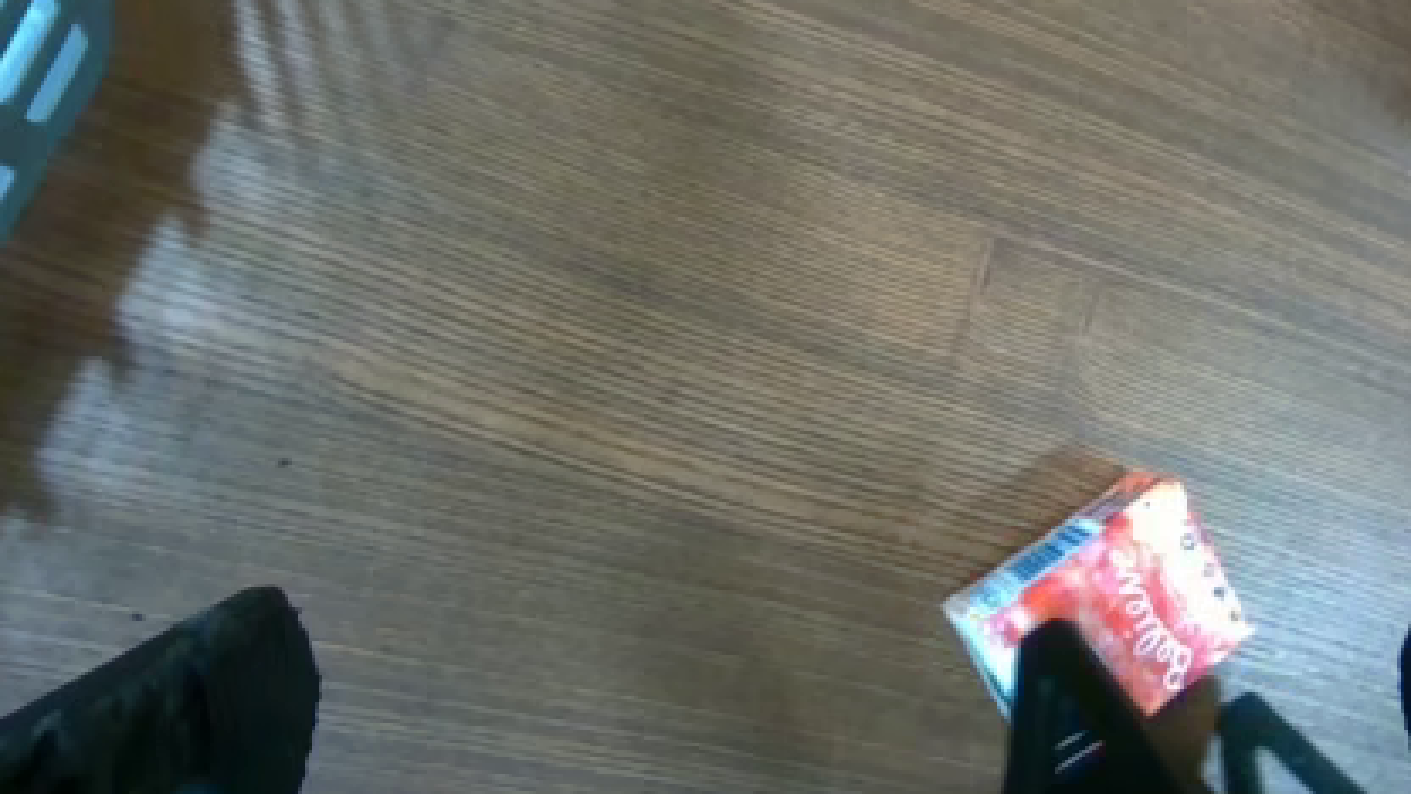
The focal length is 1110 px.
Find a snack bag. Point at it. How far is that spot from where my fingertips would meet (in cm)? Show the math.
Where the fingertips would meet: pixel (855, 648), depth ≈ 9.5 cm
Snack bag: pixel (1120, 575), depth ≈ 31.5 cm
Forward = object depth - fingertip depth = 31.5 - 9.5 = 22.0 cm
Right of the fingertips ≈ 7.4 cm
Down from the fingertips ≈ 5.7 cm
Distance = sqrt(forward^2 + right^2 + down^2) = sqrt(22.0^2 + 7.4^2 + 5.7^2) = 23.9 cm
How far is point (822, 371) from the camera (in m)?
0.31
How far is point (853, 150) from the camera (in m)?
0.32
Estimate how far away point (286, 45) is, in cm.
28.0
